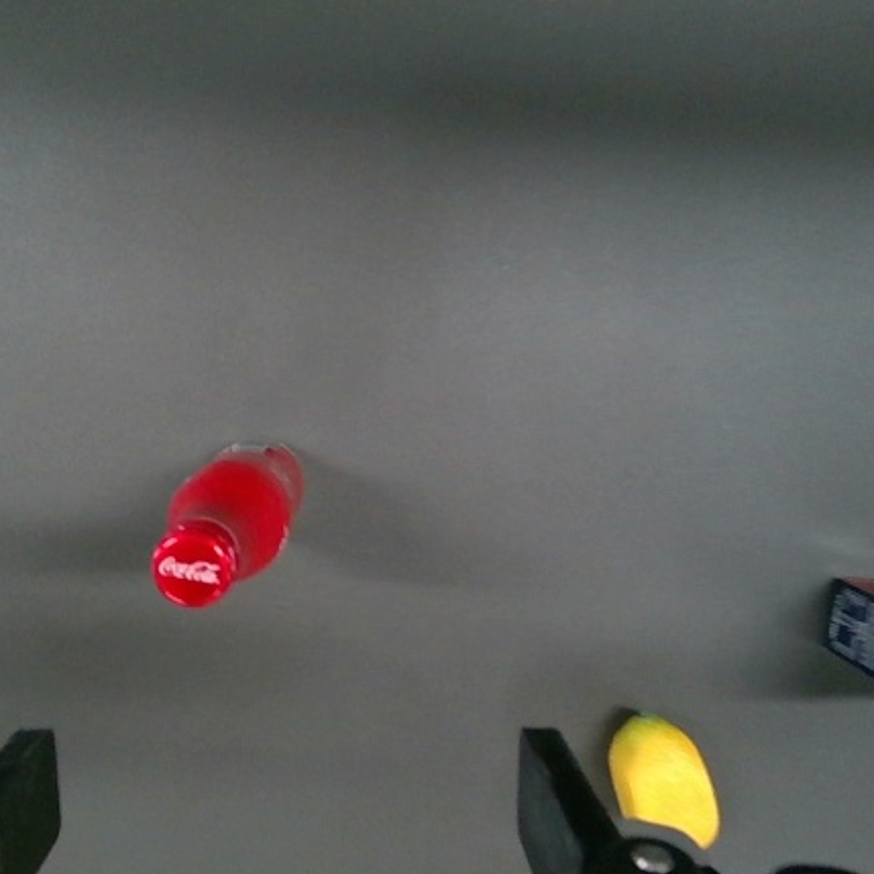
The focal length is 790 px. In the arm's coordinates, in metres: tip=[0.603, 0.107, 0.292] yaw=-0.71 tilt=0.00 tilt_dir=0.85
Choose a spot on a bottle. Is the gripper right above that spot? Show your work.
Bottle: at (231, 512)
Spot straight below the gripper: (314, 505)
Error right in the image ~ -0.027 m
Error up in the image ~ 0.021 m
Image right, in the arm's axes = (cos(yaw), sin(yaw)) = (cos(-0.71), sin(-0.71)) = (0.758, -0.652)
Image up, in the arm's axes = (-sin(yaw), cos(yaw)) = (0.652, 0.758)
Move = error right * image right + error up * image up = -0.027 * (0.758, -0.652) + 0.021 * (0.652, 0.758) = (-0.007, 0.034) m
Target = tip + move = (0.603, 0.107) + (-0.007, 0.034) = (0.596, 0.141) m
Length of the move = sqrt((-0.007)**2 + 0.034**2) = 0.035 m
Lined up (within 0.02 m)? 0.035 >= 0.02, so no
